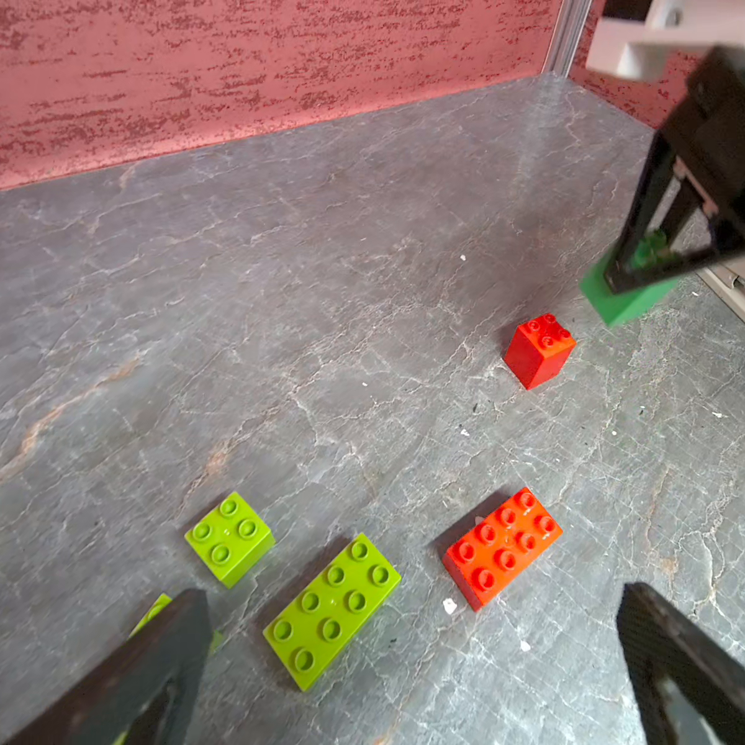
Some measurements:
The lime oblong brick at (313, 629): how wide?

3.1 centimetres

